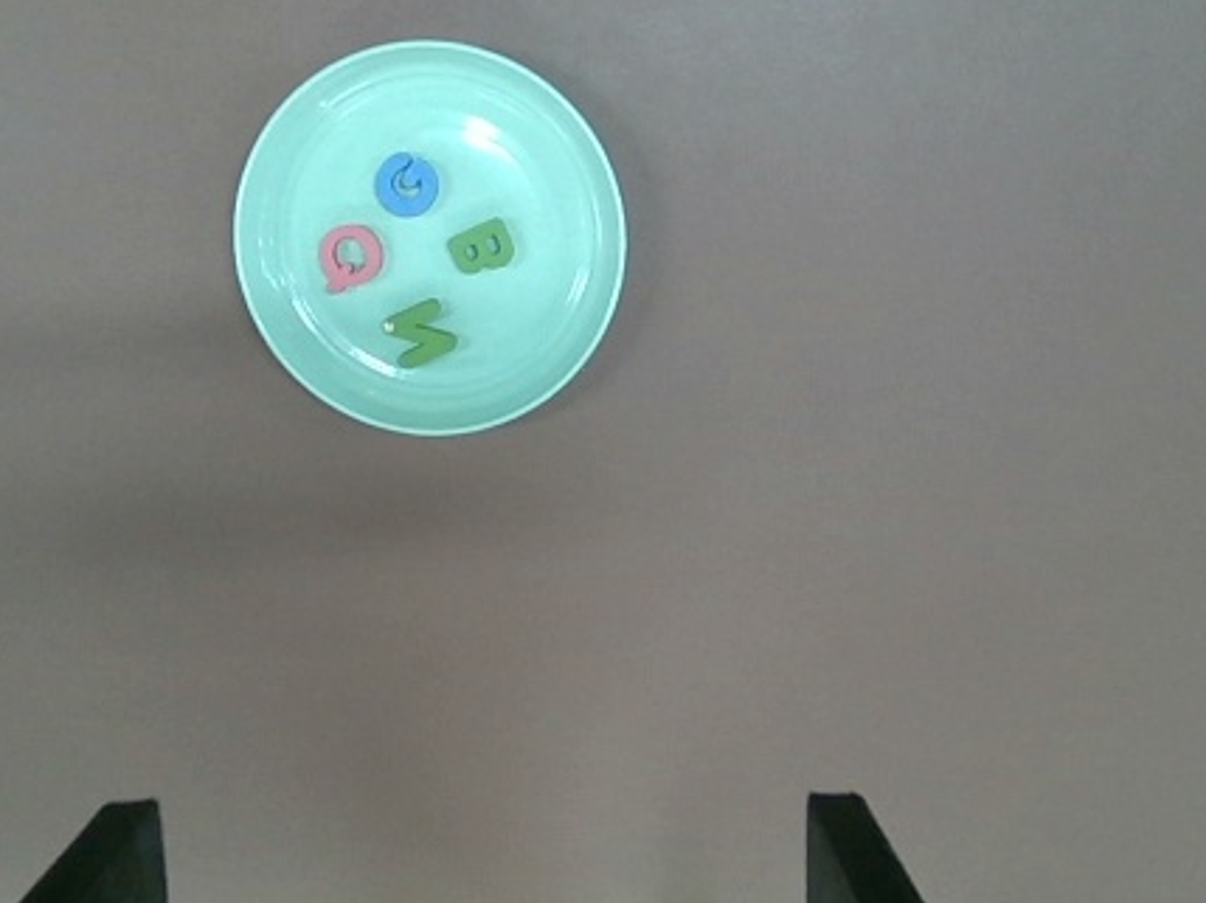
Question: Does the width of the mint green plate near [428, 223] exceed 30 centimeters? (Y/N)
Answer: N

